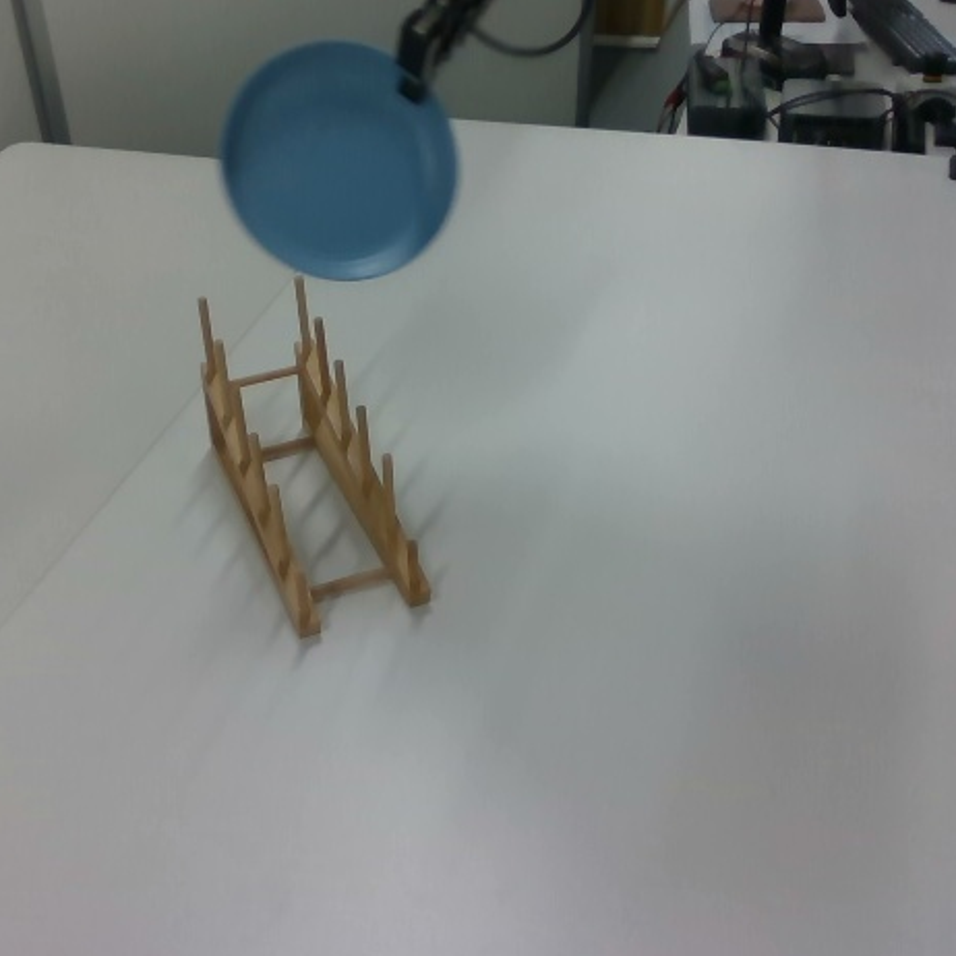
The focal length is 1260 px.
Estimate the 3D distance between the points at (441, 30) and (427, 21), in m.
0.031
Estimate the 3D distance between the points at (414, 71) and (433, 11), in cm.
8.0
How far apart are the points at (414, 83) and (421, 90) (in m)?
0.011
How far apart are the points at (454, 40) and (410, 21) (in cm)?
5.4
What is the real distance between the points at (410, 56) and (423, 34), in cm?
4.9
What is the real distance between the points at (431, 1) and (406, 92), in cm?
10.0
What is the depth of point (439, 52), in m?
1.000
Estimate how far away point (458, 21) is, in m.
0.974
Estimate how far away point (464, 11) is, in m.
0.966
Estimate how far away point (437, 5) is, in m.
0.951
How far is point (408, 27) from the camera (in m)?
0.952
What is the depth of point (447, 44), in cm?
99.2
